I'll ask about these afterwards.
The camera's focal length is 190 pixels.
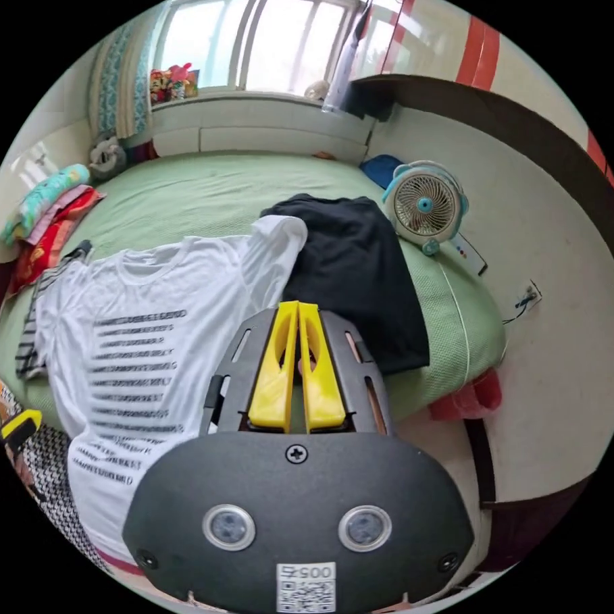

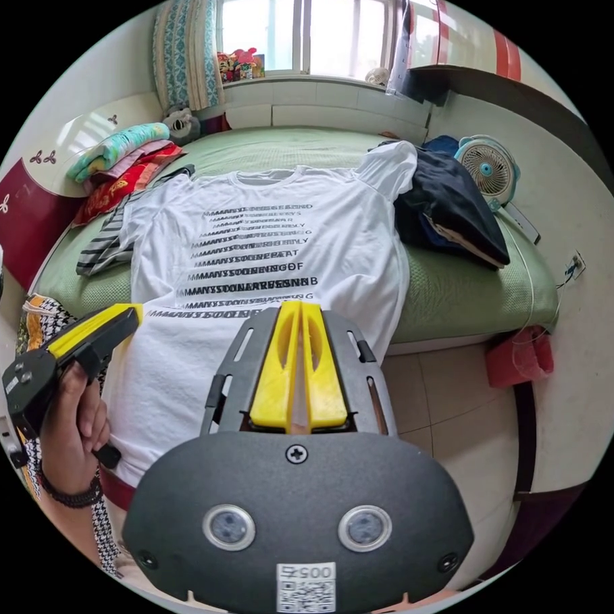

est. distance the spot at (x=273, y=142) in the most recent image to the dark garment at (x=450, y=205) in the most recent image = 99.9 cm
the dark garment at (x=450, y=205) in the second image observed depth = 21.9 cm
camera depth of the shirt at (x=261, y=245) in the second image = 32.3 cm
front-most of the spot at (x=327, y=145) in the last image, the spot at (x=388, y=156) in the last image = The spot at (x=388, y=156) in the last image
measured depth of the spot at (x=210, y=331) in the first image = 31.1 cm
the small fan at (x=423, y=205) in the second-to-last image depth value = 52.2 cm
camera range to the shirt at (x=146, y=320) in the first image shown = 30.2 cm
